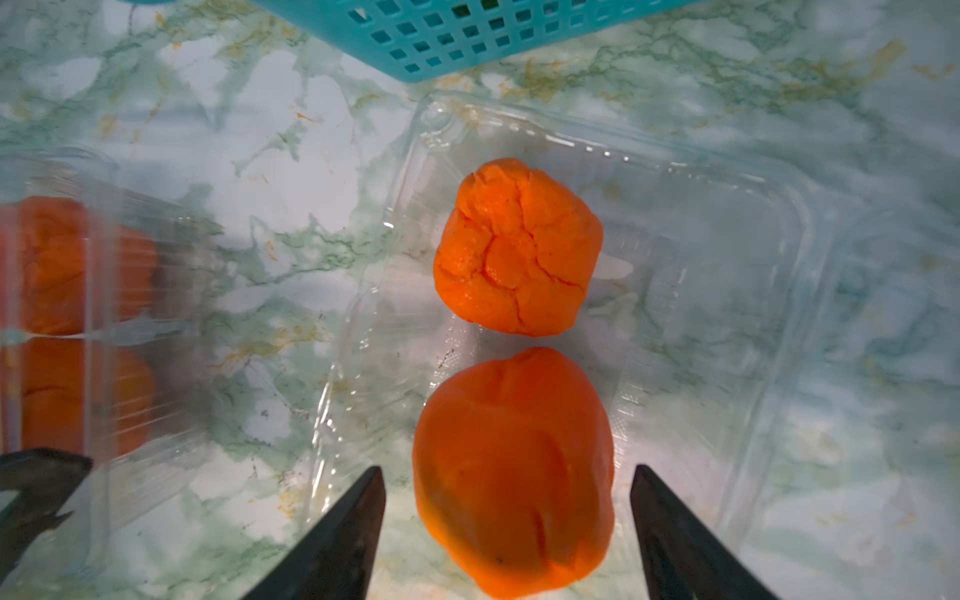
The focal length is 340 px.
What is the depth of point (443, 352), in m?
0.172
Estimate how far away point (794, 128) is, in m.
0.145
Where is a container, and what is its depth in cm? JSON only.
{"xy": [685, 336], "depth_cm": 15.1}
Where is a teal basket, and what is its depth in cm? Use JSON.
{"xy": [418, 40], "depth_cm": 13.7}
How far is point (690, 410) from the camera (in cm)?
15.0
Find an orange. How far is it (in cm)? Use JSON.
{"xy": [521, 240], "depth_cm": 11.8}
